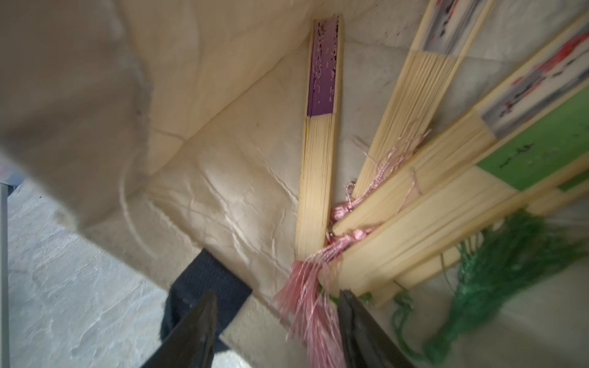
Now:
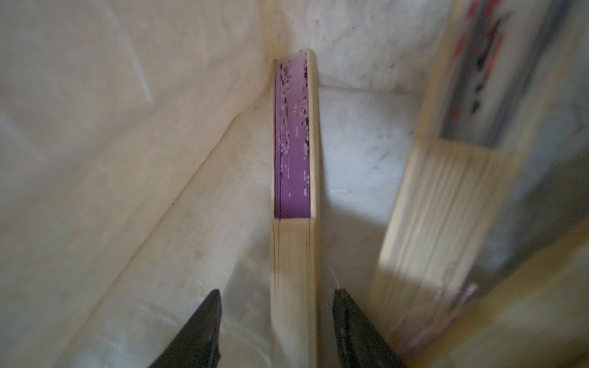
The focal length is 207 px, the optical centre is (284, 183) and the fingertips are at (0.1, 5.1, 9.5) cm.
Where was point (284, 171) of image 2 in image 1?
[316, 88]
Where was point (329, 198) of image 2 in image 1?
[344, 112]
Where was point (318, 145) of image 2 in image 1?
[341, 74]
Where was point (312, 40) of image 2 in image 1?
[346, 11]
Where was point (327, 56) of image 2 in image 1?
[355, 23]
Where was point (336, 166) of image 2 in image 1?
[351, 91]
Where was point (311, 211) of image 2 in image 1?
[333, 109]
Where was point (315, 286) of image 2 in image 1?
[332, 154]
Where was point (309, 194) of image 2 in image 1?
[332, 100]
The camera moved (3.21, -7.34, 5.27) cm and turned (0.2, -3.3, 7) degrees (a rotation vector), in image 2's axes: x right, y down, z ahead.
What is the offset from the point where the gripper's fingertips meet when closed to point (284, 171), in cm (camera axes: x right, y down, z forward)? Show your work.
Same point in image 1: (316, 88)
Lens distortion: small, but non-square pixels can throw off triangulation
Depth by eye ≈ 12.6 cm
Right of the camera = (x - centre x) × depth / focal length = (284 - 284) × 12.6 / 207 = 0.0 cm
Down from the camera = (y - centre y) × depth / focal length = (171 - 183) × 12.6 / 207 = -0.7 cm
From the fingertips = (right, down, depth) - fingertips = (0.0, -0.7, 12.6) - (0.1, 5.1, 9.5) = (-0.1, -5.8, 3.1) cm
Between the fingers? no
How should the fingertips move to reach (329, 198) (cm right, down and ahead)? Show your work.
Same point in image 1: (344, 112)
Lens distortion: small, but non-square pixels can throw off triangulation
Depth by eye ≈ 12.2 cm
Right of the camera = (x - centre x) × depth / focal length = (329 - 284) × 12.2 / 207 = 2.7 cm
Down from the camera = (y - centre y) × depth / focal length = (198 - 183) × 12.2 / 207 = 0.9 cm
From the fingertips = (right, down, depth) - fingertips = (2.7, 0.9, 12.2) - (0.1, 5.1, 9.5) = (2.6, -4.2, 2.7) cm
Between the fingers? no
